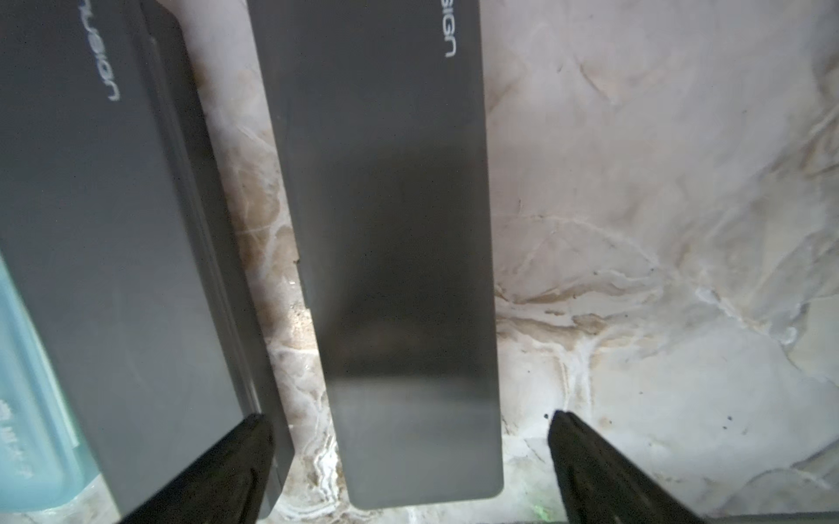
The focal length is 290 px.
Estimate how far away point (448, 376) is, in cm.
11.4
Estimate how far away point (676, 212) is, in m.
0.125
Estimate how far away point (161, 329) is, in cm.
10.8
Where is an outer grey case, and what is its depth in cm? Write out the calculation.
Position in the image: (377, 104)
Opposite edges: (299, 254), (490, 242)
Apparent size = √((490 - 299)² + (254 - 242)²) = 191 px
Real size ≈ 6.7 cm
Distance = focal length × real size / apparent size = 290 × 6.7 / 191 = 10.2 cm
